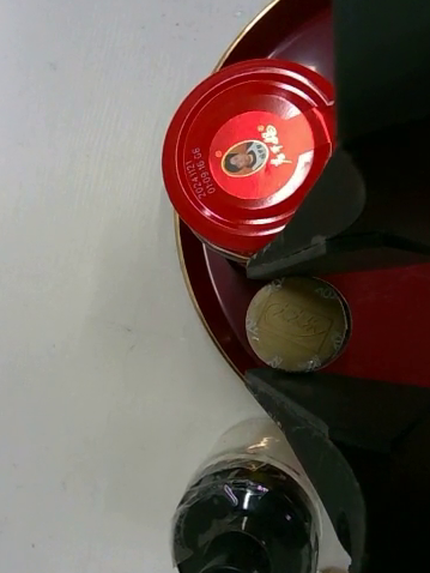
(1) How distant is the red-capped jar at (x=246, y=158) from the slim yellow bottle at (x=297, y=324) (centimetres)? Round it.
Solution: around 6 cm
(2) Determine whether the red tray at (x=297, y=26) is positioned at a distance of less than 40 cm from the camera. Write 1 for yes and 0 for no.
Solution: 1
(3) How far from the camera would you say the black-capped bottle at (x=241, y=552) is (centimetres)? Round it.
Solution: around 15 cm
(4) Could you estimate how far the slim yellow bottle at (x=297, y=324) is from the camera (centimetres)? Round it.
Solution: around 13 cm
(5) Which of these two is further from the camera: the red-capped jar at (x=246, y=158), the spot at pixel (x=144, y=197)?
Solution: the spot at pixel (x=144, y=197)
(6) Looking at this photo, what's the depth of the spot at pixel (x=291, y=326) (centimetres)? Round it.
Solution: around 13 cm
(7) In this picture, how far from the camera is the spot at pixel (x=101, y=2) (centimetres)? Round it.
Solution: around 33 cm
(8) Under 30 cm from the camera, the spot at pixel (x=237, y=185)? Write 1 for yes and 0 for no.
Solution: 1
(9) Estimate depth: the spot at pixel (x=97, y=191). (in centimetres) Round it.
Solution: around 32 cm
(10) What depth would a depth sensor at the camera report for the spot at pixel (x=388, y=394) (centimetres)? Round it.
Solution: around 11 cm
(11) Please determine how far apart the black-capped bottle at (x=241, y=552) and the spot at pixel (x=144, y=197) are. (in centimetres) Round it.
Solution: around 23 cm
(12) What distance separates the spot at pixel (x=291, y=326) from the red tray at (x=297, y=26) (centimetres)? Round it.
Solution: around 24 cm
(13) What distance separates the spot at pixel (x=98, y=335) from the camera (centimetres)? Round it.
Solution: around 31 cm
